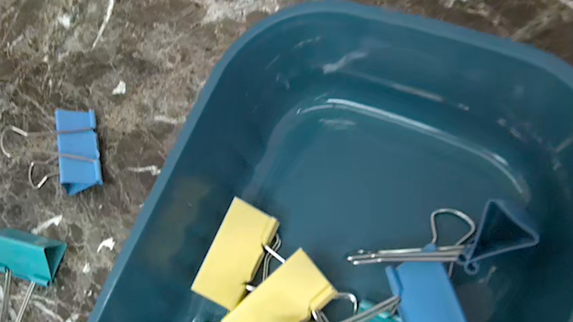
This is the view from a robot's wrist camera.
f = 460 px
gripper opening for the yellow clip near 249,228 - 26 millimeters
